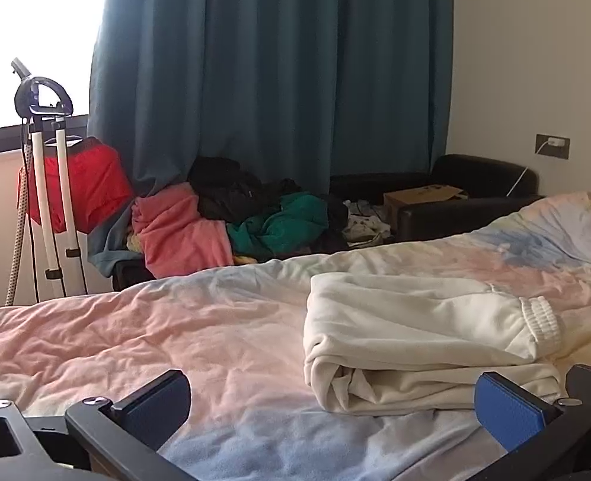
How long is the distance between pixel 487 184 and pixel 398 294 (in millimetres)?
1344

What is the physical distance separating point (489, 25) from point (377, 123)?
0.702 m

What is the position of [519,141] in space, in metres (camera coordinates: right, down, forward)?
(0.928, -0.430, 1.654)

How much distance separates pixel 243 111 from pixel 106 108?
0.539 metres

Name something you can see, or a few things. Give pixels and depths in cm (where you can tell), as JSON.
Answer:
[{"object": "white garment steamer stand", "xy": [40, 190], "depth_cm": 105.8}, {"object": "cream garment", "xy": [424, 338], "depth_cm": 49.0}, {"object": "black sofa", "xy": [466, 193]}, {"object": "pastel bedspread", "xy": [210, 329], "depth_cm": 61.1}]

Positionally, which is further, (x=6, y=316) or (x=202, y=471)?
(x=6, y=316)

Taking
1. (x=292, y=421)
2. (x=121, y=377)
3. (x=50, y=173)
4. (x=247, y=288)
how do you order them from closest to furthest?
(x=292, y=421)
(x=121, y=377)
(x=247, y=288)
(x=50, y=173)

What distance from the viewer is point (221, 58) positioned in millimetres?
1619

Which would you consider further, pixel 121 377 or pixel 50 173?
pixel 50 173

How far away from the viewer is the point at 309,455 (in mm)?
383

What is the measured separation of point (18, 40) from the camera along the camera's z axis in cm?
142.5

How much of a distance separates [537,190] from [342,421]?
1.542 meters

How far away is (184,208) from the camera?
148.5 centimetres

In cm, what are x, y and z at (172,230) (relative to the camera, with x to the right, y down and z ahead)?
(-40.5, -3.5, 141.5)

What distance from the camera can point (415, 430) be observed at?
0.412 metres

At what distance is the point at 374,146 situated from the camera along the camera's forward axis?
6.406 ft

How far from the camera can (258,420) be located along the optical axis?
0.431 m

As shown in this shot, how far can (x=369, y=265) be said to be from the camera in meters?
0.838
